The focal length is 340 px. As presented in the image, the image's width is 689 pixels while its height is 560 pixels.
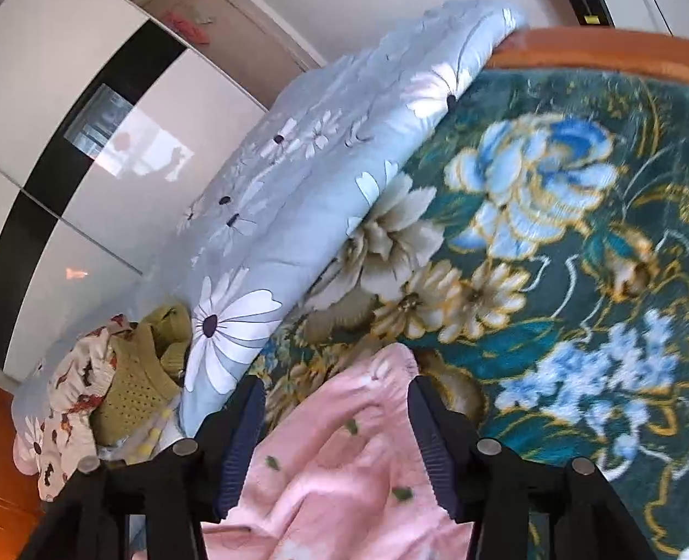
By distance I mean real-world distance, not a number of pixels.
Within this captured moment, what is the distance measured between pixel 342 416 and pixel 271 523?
120 millimetres

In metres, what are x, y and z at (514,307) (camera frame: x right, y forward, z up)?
(0.131, 0.235, -0.020)

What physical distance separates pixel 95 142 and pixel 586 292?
174.7 cm

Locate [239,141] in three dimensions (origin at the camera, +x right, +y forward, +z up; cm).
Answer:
(-51.3, 150.7, 69.3)

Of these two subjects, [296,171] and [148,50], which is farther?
[148,50]

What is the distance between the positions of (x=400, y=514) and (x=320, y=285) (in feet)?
0.963

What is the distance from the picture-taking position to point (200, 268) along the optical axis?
611 mm

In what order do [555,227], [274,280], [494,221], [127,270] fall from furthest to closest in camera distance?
[127,270], [274,280], [494,221], [555,227]

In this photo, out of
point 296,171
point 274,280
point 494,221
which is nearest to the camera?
point 494,221

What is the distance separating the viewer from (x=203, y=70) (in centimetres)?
127.3

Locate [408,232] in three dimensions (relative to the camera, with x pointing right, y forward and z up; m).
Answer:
(0.071, 0.365, 0.053)

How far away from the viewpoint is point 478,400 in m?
0.216

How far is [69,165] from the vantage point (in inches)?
43.42

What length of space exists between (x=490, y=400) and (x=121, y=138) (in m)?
1.677

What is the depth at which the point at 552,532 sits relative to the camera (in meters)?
0.050

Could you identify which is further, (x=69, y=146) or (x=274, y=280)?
(x=69, y=146)

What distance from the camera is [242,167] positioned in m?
0.970

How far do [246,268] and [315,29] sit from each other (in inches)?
110.03

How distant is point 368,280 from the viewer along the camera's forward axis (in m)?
0.367

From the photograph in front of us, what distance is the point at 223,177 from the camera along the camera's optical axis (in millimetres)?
1094

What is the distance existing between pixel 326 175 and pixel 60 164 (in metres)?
1.504

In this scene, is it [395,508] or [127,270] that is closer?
[395,508]

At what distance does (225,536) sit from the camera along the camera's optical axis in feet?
0.840
